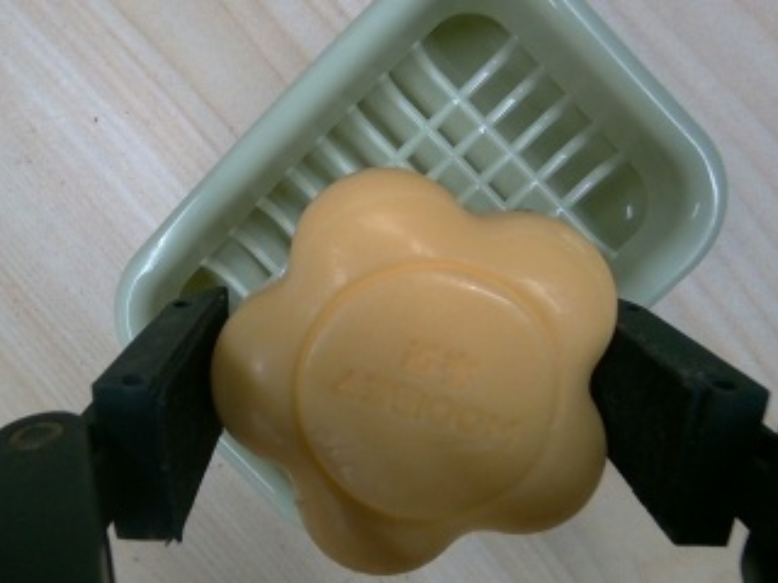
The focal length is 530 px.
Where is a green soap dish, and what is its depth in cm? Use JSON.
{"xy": [677, 156], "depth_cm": 10.7}
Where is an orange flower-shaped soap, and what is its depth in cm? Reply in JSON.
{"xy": [416, 365], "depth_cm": 7.1}
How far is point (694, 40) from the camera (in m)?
0.132
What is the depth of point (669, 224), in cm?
11.3
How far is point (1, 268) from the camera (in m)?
0.153
